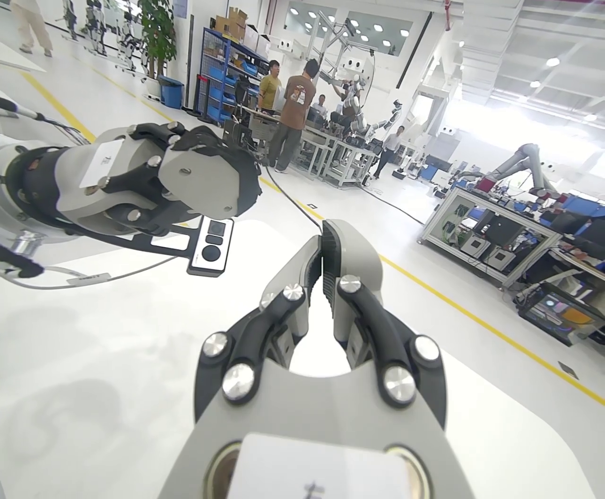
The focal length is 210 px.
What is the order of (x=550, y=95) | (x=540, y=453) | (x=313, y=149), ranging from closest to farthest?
(x=540, y=453) → (x=313, y=149) → (x=550, y=95)

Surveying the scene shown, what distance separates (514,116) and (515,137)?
0.544 meters

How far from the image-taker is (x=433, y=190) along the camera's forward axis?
6065mm

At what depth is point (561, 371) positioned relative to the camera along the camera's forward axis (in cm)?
178.0

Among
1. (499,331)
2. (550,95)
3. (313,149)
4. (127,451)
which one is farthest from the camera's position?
(550,95)

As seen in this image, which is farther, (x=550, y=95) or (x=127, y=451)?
(x=550, y=95)

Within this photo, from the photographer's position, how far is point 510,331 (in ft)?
6.678

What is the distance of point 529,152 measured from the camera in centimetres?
266.7

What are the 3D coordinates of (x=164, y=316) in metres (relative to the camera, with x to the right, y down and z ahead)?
(-0.283, 0.151, 0.381)

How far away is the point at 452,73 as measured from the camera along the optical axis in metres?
5.482

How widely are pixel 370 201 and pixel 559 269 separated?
107.55 inches

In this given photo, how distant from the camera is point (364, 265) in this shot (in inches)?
3.69

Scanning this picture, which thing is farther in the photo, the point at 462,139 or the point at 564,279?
the point at 462,139

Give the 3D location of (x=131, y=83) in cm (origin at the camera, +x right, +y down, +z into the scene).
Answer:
(-378.3, -299.4, 421.4)

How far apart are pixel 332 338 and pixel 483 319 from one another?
7.528ft

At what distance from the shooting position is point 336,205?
329.7cm

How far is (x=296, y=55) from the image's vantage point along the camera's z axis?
462.0 centimetres

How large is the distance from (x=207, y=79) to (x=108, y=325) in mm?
5460

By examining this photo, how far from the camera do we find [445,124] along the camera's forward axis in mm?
5769

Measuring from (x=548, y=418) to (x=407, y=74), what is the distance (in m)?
6.566

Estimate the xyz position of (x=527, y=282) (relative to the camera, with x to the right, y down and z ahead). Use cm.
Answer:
(256.5, 60.7, 261.7)

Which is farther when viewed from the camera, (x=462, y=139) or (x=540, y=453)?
(x=462, y=139)

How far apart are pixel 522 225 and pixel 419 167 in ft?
13.571
